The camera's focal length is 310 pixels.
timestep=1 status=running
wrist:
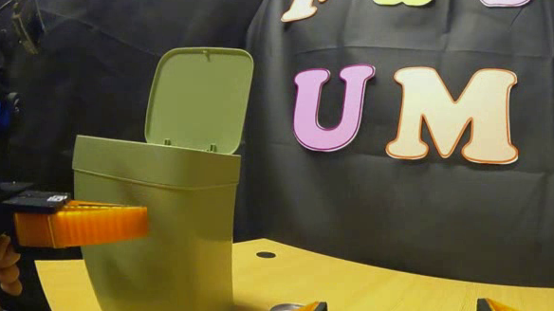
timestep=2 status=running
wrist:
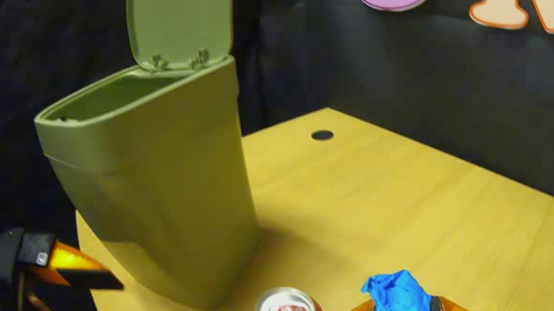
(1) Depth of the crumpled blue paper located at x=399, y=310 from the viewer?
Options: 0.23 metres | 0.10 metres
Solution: 0.10 metres
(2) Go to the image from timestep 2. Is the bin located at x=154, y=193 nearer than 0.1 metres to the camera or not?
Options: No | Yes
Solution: No
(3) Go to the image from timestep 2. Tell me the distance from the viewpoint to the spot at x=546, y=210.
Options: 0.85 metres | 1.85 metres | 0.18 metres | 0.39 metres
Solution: 0.39 metres
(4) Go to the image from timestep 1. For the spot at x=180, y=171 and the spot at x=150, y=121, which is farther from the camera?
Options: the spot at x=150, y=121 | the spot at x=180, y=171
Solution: the spot at x=150, y=121
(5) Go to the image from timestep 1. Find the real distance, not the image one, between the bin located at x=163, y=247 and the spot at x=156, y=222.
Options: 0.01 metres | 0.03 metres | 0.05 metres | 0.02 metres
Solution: 0.03 metres
